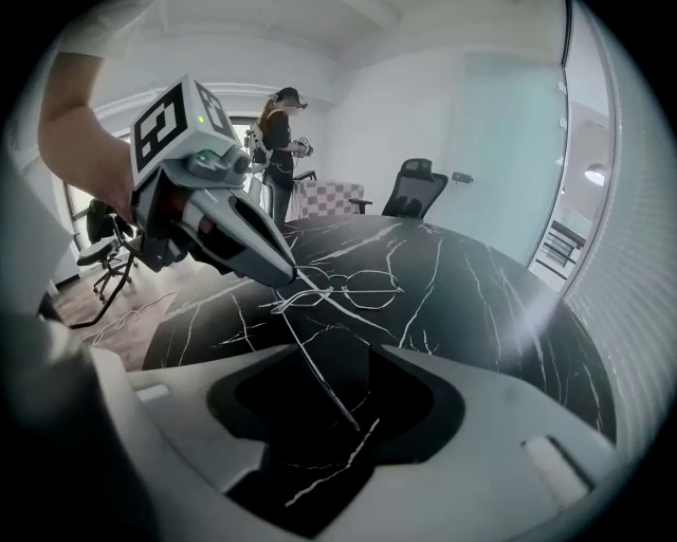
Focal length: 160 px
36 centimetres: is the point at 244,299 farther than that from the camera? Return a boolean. False
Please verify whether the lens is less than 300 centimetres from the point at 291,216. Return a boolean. True
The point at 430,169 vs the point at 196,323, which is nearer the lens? The point at 196,323 is closer.
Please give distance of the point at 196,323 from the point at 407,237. ~44 centimetres
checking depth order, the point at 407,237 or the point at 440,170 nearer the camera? Pretty sure it's the point at 407,237.
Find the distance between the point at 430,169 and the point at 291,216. About 135 centimetres, straight-line.
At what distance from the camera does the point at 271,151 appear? About 118 centimetres from the camera.
